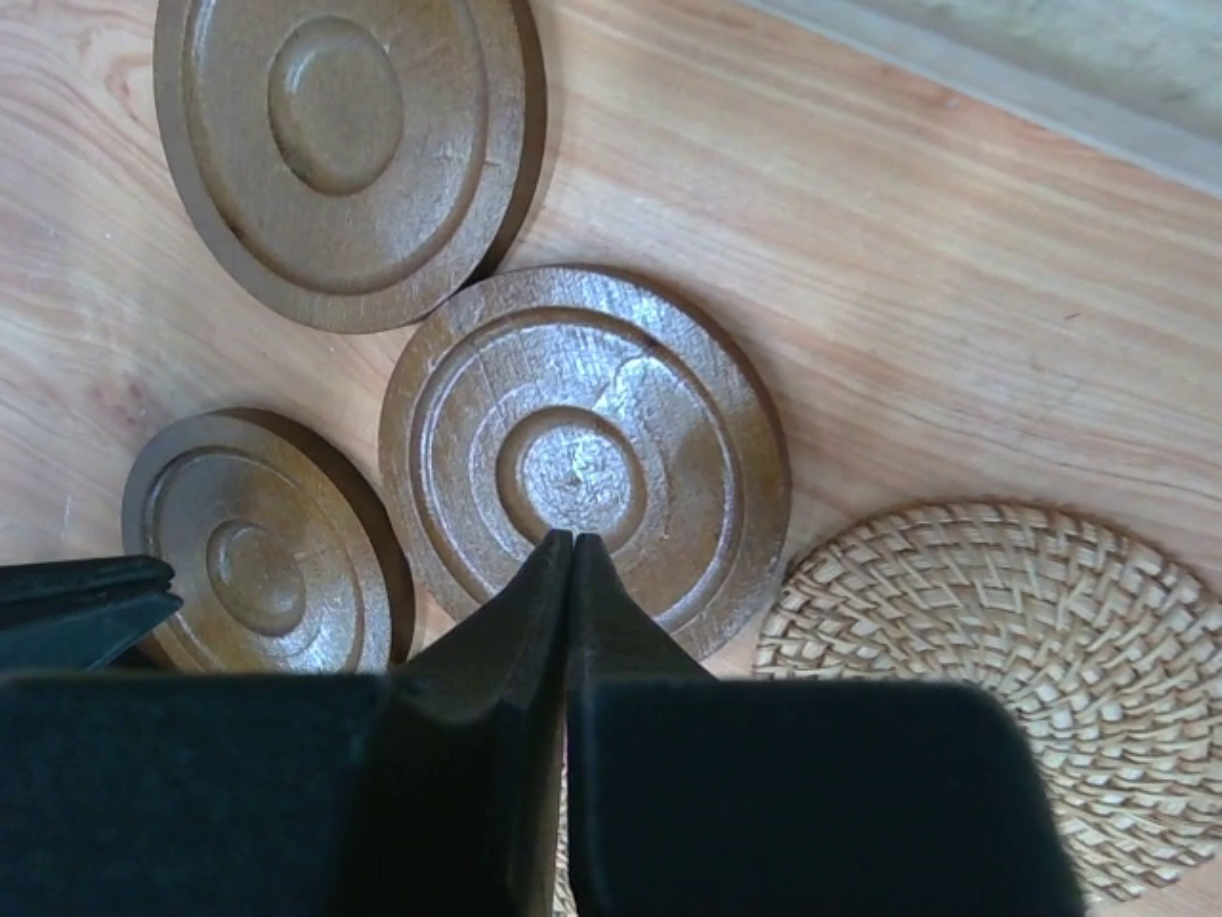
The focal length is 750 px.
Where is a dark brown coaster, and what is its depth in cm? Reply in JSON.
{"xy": [562, 400], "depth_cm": 18.4}
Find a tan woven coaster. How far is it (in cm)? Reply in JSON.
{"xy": [1041, 606], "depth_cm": 15.8}
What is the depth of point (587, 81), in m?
0.165
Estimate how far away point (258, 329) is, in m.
0.219
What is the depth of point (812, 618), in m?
0.182
